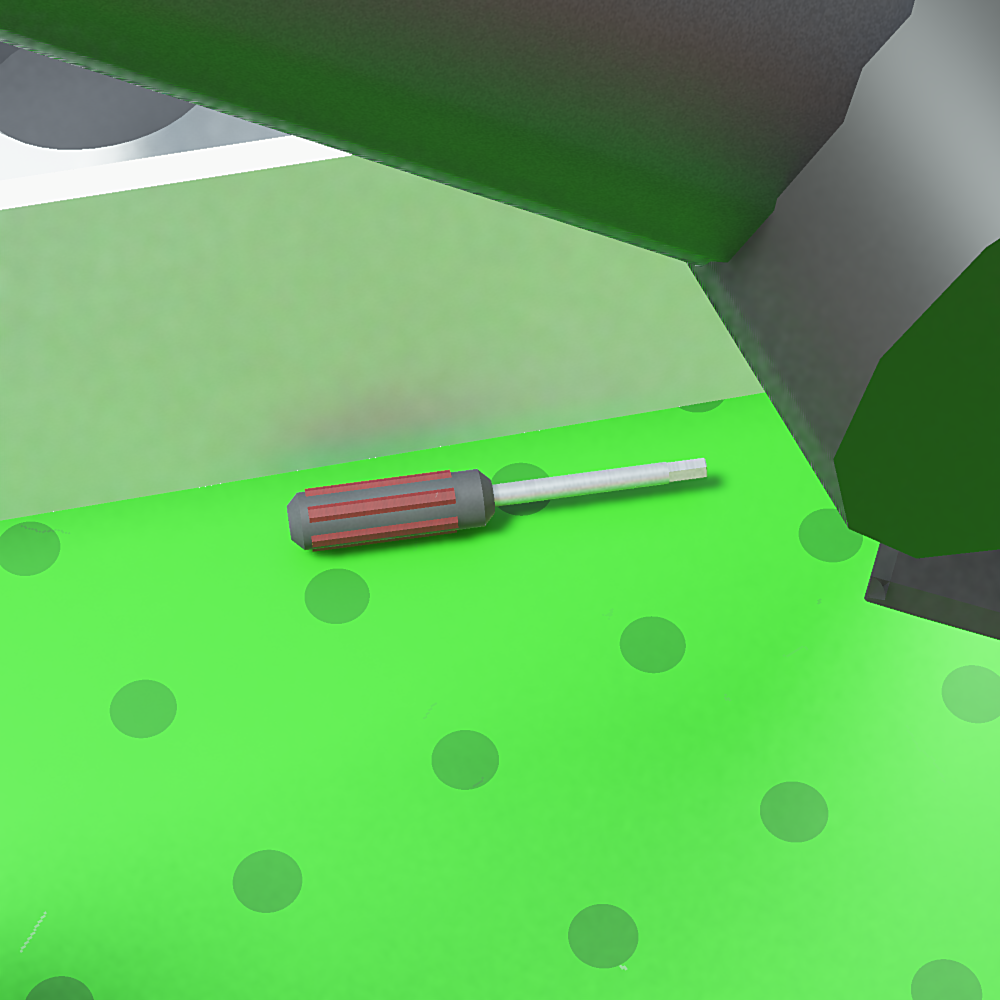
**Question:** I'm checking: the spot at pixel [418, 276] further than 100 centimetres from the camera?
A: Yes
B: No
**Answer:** B: No

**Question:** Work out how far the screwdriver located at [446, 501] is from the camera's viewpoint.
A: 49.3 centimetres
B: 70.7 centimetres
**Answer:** B: 70.7 centimetres

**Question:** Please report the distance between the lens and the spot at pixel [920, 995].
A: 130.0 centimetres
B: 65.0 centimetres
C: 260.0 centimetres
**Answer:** B: 65.0 centimetres

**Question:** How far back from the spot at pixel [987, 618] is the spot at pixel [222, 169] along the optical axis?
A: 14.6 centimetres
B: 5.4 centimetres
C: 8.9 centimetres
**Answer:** A: 14.6 centimetres

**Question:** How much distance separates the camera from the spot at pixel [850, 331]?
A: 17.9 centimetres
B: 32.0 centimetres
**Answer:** B: 32.0 centimetres

